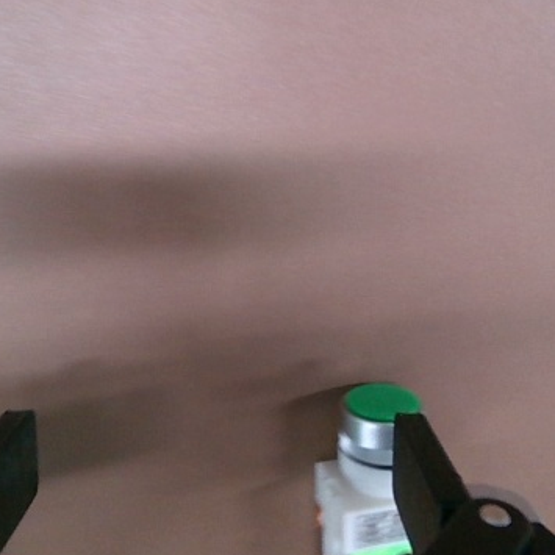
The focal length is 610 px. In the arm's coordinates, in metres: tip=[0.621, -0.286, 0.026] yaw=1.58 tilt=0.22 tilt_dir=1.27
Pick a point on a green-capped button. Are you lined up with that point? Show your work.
Green-capped button: pixel (377, 402)
Going straight down, the gripper lands at: (200, 371)
Error right in the image ~ 0.056 m
Error up in the image ~ -0.011 m
Image right, in the arm's axes = (cos(yaw), sin(yaw)) = (cos(1.58), sin(1.58)) = (-0.009, 1.000)
Image up, in the arm's axes = (-sin(yaw), cos(yaw)) = (-1.000, -0.009)
Move = error right * image right + error up * image up = 0.056 * (-0.009, 1.000) + (-0.011) * (-1.000, -0.009) = (0.010, 0.056) m
New position = tip + move = (0.621, -0.286) + (0.010, 0.056) = (0.631, -0.230) m
Distance to move = sqrt(0.010**2 + 0.056**2) = 0.057 m
Lined up (within 0.02 m)? 0.057 >= 0.02, so no
